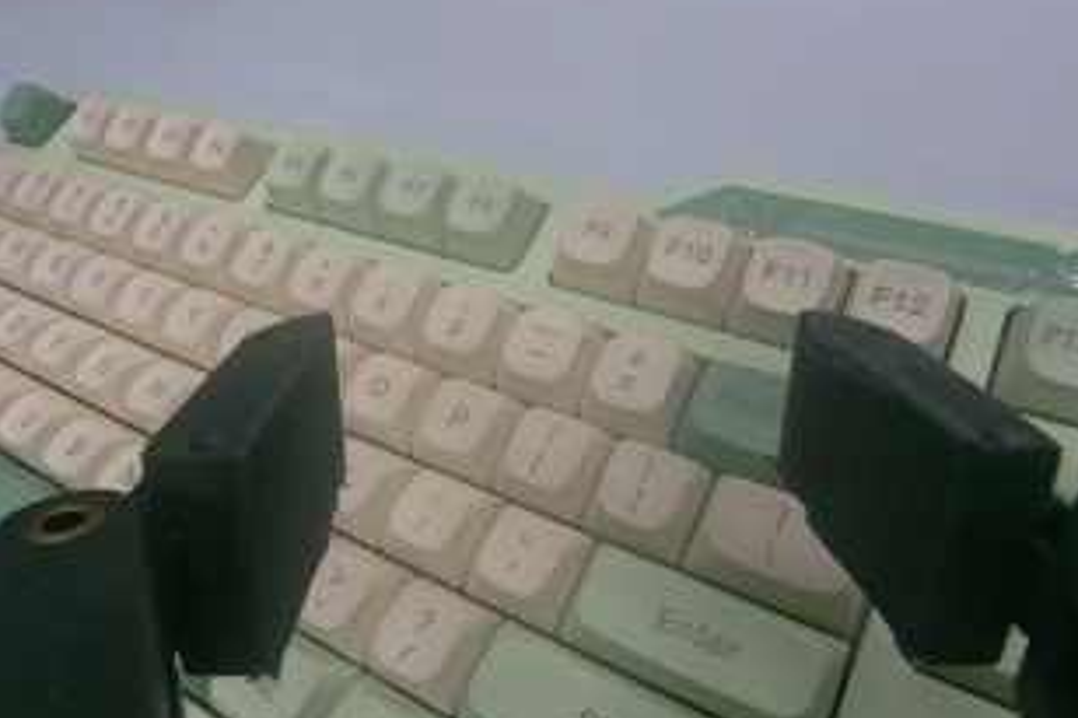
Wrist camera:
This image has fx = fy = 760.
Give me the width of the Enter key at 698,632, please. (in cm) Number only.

1.7

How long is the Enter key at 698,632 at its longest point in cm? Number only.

3.9

